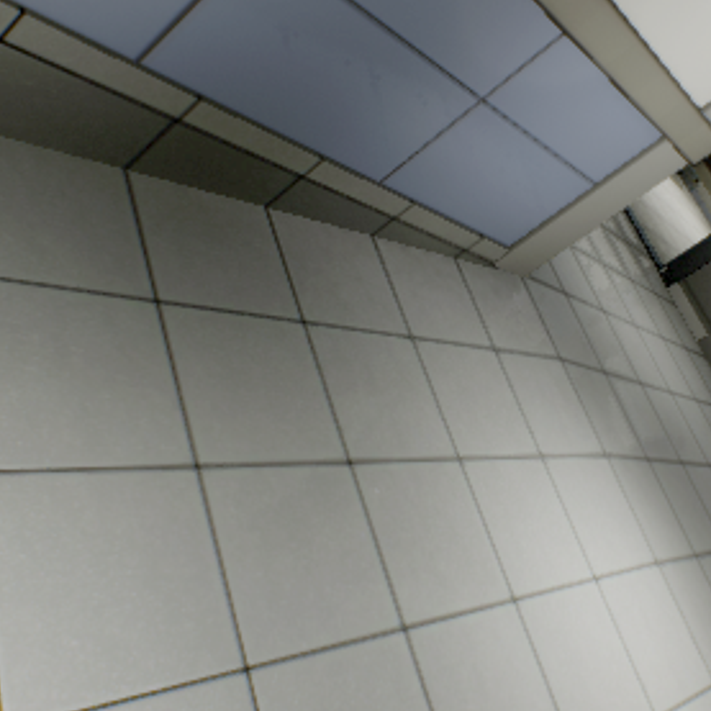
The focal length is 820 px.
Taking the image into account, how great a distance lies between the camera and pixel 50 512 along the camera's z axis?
1.90 meters

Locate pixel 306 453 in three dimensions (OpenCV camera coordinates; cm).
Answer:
(-12, 27, 243)

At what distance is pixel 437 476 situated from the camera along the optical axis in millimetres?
2735

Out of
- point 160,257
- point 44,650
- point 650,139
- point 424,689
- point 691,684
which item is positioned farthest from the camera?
point 650,139

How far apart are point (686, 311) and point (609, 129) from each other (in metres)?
3.65

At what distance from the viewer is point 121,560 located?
6.34ft

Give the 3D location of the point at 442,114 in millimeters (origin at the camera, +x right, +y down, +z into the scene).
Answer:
(311, -838, 2786)

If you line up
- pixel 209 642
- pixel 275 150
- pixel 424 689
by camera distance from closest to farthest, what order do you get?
pixel 209 642
pixel 424 689
pixel 275 150

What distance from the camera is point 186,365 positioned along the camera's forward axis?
7.67ft

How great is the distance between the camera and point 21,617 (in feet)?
5.75

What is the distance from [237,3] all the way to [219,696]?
168 centimetres

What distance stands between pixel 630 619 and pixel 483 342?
121 centimetres

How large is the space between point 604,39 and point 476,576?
180cm

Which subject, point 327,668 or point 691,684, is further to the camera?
point 691,684

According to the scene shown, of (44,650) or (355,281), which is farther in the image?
(355,281)

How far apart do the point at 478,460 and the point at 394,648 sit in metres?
0.85

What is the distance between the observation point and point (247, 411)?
7.81 ft

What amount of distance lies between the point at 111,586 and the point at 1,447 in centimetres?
37

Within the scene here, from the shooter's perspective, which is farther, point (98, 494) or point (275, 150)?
point (275, 150)

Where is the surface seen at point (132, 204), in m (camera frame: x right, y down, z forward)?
(-0.63, -0.45, 2.55)

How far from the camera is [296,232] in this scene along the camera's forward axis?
9.77ft

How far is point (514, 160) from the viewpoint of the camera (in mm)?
3135

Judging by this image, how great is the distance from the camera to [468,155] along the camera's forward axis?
9.93 ft
